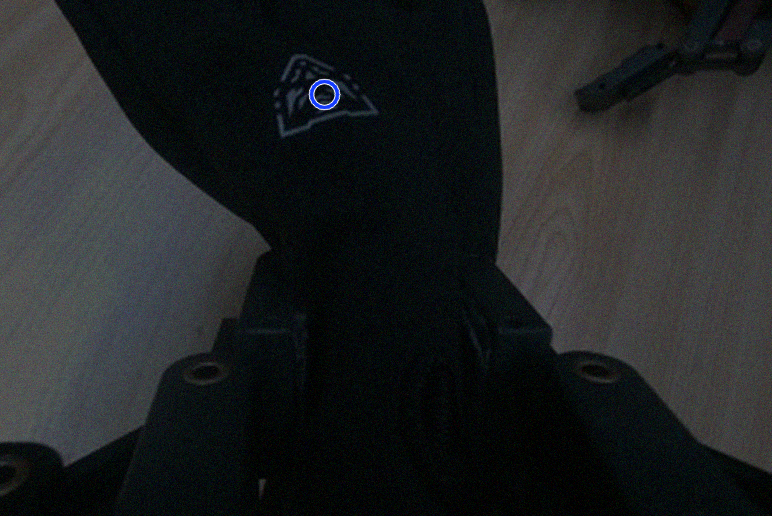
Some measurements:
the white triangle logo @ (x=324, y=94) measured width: 15 mm
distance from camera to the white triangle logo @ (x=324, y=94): 96 mm
